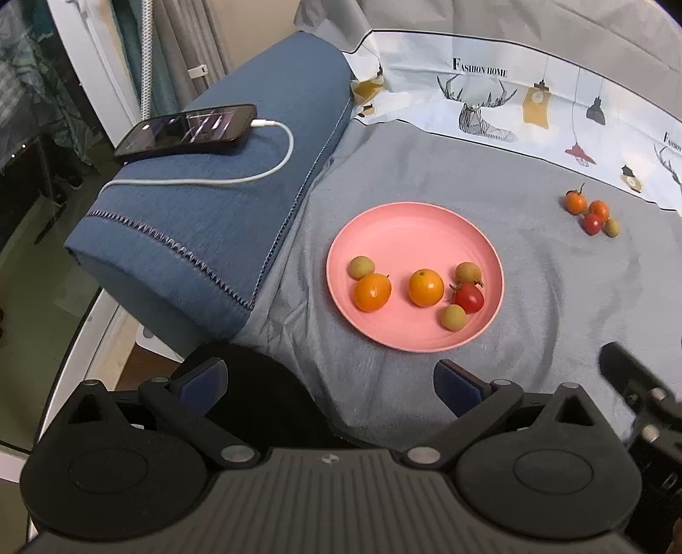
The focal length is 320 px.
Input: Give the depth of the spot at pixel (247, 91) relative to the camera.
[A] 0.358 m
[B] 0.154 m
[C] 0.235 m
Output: [A]
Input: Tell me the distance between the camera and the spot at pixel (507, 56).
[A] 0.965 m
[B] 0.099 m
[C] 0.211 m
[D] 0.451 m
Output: [D]
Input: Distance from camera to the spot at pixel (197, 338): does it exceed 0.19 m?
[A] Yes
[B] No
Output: [A]
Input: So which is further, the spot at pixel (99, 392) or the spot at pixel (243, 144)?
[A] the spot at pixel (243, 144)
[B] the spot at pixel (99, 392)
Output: [A]
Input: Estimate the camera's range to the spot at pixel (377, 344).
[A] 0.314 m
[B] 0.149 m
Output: [A]
